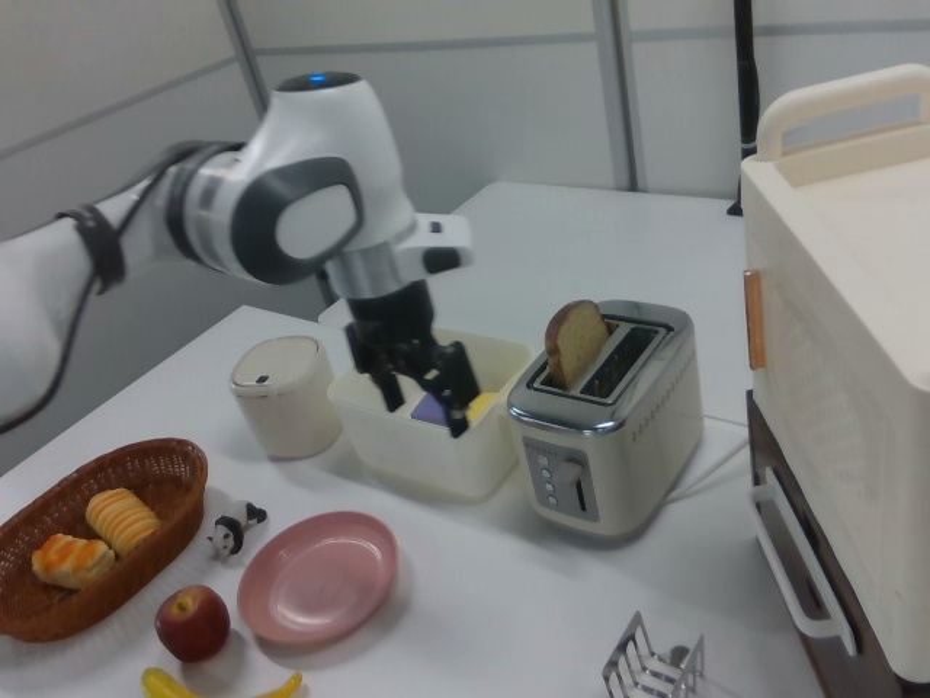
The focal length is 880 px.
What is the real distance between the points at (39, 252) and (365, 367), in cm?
34.5
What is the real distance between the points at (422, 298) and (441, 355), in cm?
5.3
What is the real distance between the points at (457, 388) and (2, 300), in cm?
38.3
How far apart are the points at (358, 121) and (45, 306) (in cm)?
26.4
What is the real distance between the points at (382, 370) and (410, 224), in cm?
17.0
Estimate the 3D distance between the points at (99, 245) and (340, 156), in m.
0.192
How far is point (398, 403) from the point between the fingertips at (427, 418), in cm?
4.3
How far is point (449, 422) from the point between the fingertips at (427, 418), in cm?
5.3
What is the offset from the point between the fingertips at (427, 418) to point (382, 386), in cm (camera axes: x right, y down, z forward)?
-4.5, -3.2, 0.5
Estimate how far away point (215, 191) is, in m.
0.645
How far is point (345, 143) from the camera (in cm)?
67.3
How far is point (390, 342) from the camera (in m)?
0.781
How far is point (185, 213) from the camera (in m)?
0.668
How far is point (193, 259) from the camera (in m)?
0.707
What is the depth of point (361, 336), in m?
0.795
